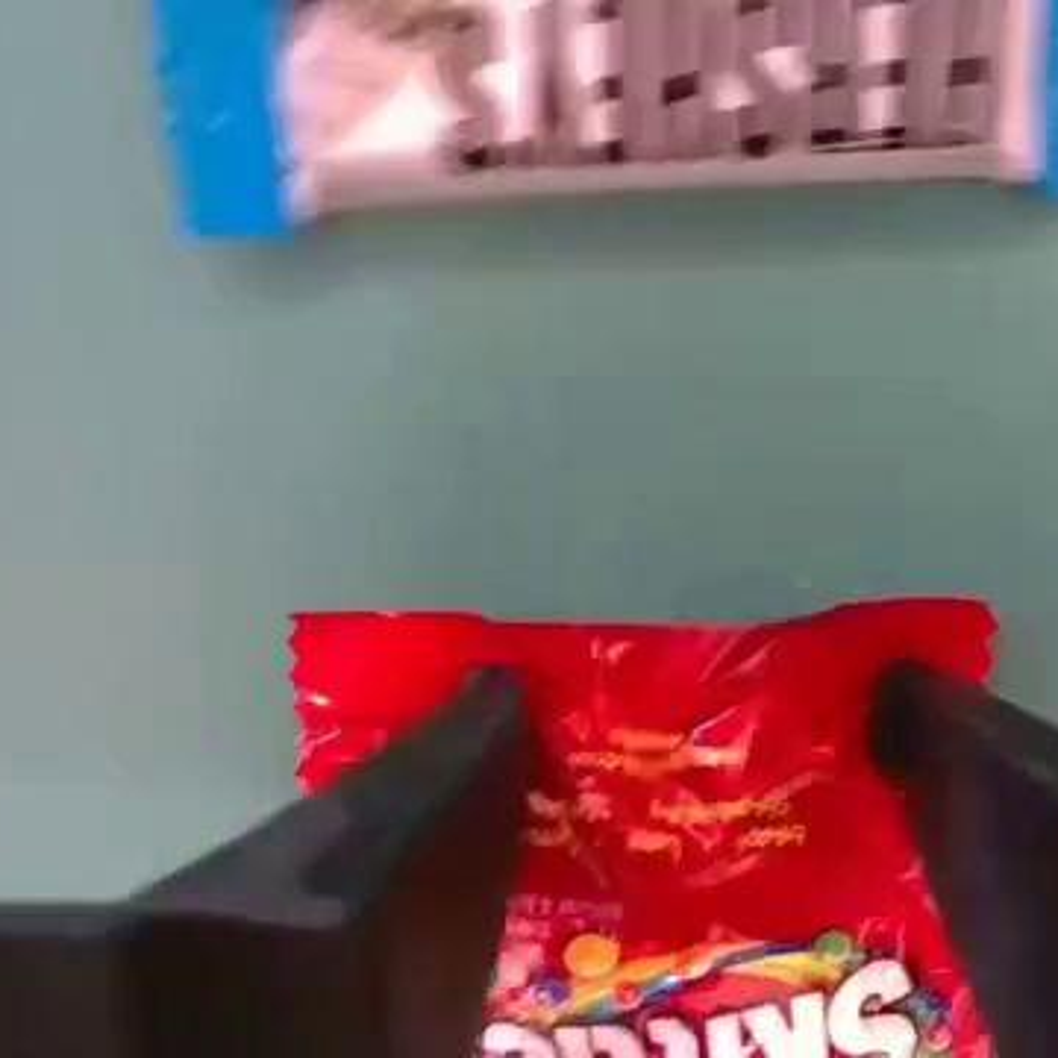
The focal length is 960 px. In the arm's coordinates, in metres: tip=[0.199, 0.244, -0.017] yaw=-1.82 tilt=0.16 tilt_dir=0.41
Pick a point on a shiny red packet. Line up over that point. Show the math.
Shiny red packet: at (653, 794)
Spot straight below the gripper: (719, 703)
Error right in the picture ~ -0.007 m
Error up in the picture ~ -0.002 m
Picture right, in the arm's axes = (cos(yaw), sin(yaw)) = (cos(-1.82), sin(-1.82)) = (-0.247, -0.969)
Picture up, in the arm's axes = (-sin(yaw), cos(yaw)) = (0.969, -0.247)
Move = error right * picture right + error up * picture up = -0.007 * (-0.247, -0.969) + (-0.002) * (0.969, -0.247) = (0.000, 0.007) m
New position = tip + move = (0.199, 0.244) + (0.000, 0.007) = (0.199, 0.251) m
Distance to move = sqrt(0.000**2 + 0.007**2) = 0.007 m
Lined up to begin with (within 0.02 m)? 0.007 < 0.02, so yes
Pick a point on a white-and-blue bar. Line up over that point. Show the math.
White-and-blue bar: at (624, 104)
Spot straight below the gripper: (719, 703)
Error right in the picture ~ -0.009 m
Error up in the picture ~ 0.061 m
Picture right, in the arm's axes = (cos(yaw), sin(yaw)) = (cos(-1.82), sin(-1.82)) = (-0.247, -0.969)
Picture up, in the arm's axes = (-sin(yaw), cos(yaw)) = (0.969, -0.247)
Move = error right * picture right + error up * picture up = -0.009 * (-0.247, -0.969) + 0.061 * (0.969, -0.247) = (0.061, -0.006) m
New position = tip + move = (0.199, 0.244) + (0.061, -0.006) = (0.260, 0.238) m
Distance to move = sqrt(0.061**2 + (-0.006)**2) = 0.061 m
Lined up to begin with (within 0.02 m)? 0.061 >= 0.02, so no
